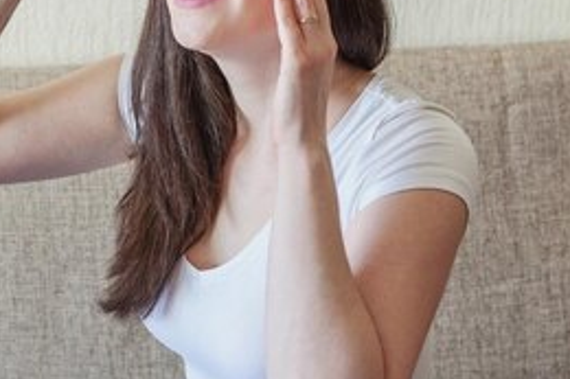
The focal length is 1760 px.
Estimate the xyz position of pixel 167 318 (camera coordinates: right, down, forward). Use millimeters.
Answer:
(-99, 109, 1489)

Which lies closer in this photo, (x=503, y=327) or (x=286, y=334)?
(x=286, y=334)

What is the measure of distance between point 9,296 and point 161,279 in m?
0.36

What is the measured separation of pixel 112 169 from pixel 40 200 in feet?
0.27

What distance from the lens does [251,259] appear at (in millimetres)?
1404

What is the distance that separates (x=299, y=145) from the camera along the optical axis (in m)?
1.25

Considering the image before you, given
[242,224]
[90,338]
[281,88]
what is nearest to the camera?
[281,88]

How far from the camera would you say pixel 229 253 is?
1.48 m

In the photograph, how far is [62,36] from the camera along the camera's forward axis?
1.96 metres

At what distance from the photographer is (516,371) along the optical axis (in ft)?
5.98

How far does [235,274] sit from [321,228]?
0.62ft

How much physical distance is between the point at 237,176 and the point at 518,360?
46cm

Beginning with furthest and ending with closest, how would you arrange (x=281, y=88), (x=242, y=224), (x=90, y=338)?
(x=90, y=338)
(x=242, y=224)
(x=281, y=88)

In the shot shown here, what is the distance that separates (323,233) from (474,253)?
60 cm

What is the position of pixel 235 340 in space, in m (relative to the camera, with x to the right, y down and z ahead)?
(-0.04, 0.12, 1.40)

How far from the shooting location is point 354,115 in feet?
4.63

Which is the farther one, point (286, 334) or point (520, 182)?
point (520, 182)

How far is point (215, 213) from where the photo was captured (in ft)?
4.96

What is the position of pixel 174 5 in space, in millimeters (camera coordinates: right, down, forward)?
(-86, -142, 1354)

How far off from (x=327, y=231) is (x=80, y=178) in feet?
2.03

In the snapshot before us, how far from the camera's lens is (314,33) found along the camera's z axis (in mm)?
1230

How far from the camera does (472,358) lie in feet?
5.96
